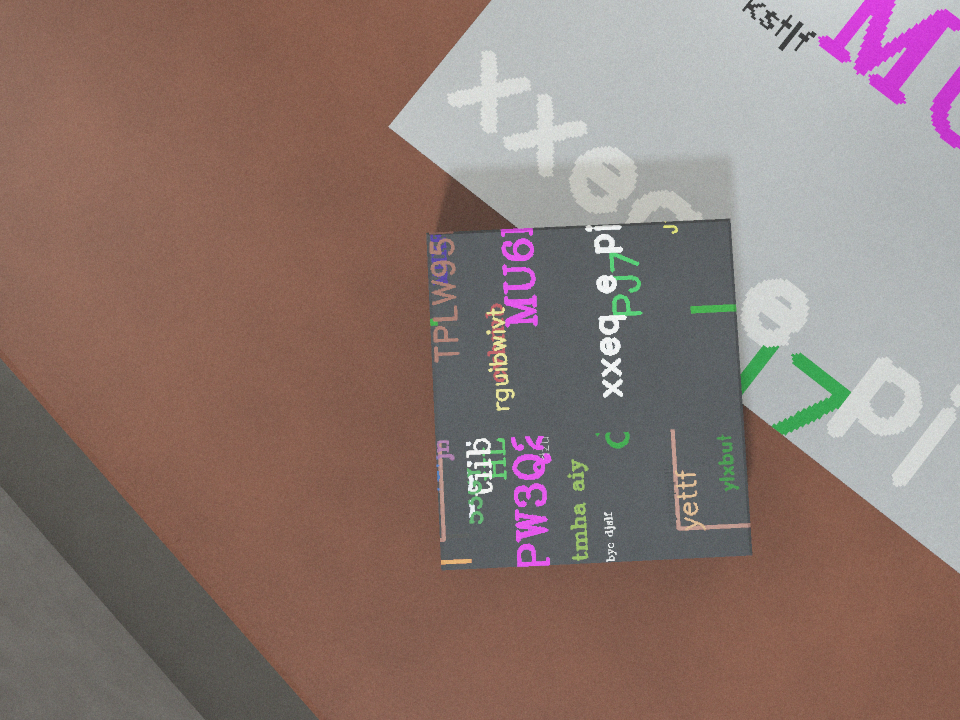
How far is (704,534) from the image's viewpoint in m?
0.323

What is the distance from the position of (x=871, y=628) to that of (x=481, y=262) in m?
0.137

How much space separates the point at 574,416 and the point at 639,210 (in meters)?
0.066

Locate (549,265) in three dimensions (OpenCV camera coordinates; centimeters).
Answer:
(1.7, -2.3, 32.9)

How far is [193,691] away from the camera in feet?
4.121

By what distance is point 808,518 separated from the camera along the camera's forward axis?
35.4 centimetres

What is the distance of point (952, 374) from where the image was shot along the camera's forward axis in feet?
1.170

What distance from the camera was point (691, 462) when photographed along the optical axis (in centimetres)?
32.5

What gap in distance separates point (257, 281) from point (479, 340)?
0.223ft

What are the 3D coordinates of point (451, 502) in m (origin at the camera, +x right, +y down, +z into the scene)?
(-0.007, 0.034, 0.324)

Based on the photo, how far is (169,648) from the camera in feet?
4.133

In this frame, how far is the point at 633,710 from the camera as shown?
0.349m

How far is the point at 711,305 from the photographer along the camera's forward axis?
32.8 centimetres

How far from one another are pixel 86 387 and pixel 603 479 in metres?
0.137

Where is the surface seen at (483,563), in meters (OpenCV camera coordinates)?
(0.001, 0.048, 0.322)

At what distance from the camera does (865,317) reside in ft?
1.174

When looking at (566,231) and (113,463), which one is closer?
(566,231)

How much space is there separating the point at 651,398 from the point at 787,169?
8.0 cm

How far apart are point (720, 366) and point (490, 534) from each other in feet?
0.222

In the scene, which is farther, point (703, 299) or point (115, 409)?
point (115, 409)

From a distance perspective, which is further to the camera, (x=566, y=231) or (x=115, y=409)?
(x=115, y=409)
